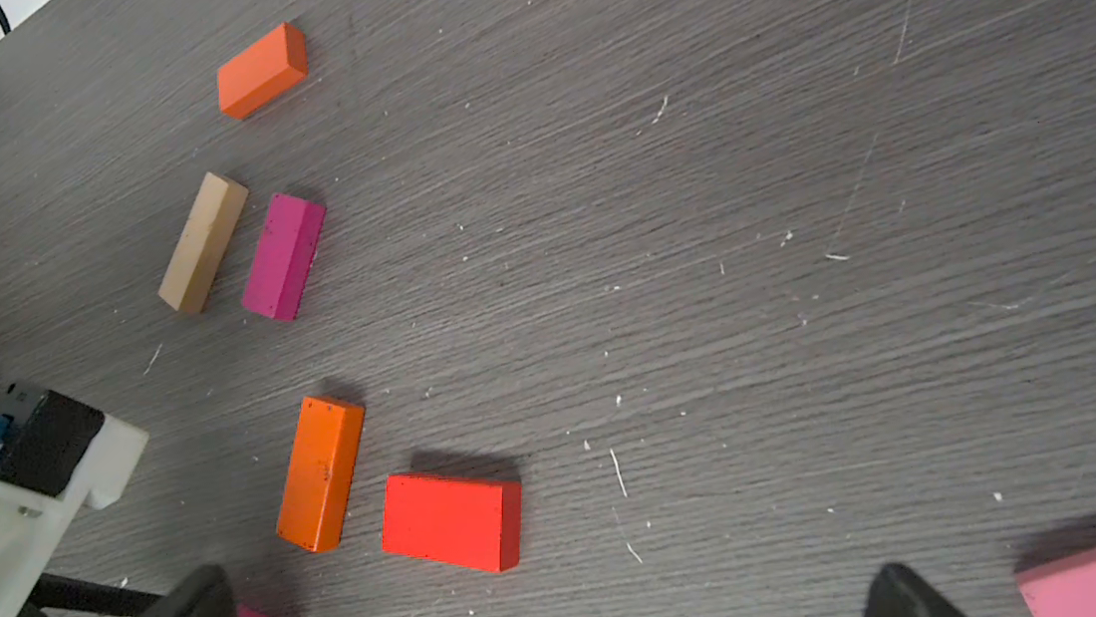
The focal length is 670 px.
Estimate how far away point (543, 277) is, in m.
0.295
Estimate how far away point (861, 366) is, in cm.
22.7
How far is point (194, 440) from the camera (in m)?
0.383
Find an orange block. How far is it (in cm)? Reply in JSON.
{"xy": [269, 65], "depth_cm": 40.0}
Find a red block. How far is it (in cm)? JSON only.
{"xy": [448, 517], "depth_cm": 27.5}
